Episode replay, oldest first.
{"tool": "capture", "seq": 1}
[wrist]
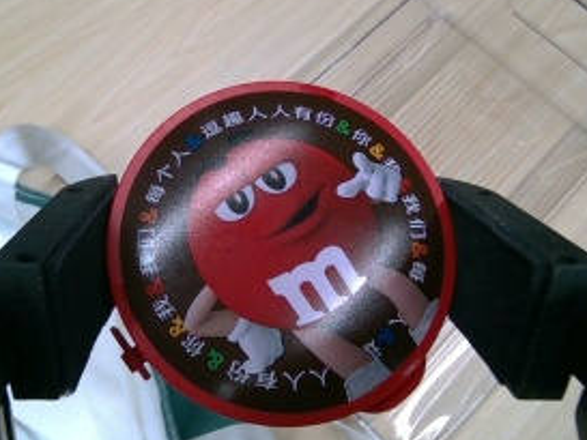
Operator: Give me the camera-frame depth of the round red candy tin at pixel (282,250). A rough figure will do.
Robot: 8 cm.
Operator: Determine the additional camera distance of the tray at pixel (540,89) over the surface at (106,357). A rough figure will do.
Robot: 10 cm.
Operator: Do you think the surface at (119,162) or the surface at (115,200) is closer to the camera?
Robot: The surface at (115,200).
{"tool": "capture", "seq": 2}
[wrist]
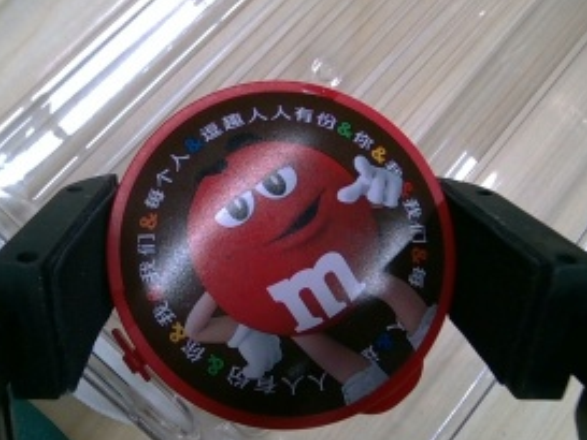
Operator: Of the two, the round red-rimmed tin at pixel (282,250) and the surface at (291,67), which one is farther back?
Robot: The surface at (291,67).
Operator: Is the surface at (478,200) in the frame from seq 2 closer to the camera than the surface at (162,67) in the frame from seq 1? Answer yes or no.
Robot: Yes.
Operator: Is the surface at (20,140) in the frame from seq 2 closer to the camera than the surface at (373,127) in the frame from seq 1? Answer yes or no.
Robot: No.
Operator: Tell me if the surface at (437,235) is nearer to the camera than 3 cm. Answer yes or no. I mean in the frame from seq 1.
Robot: No.
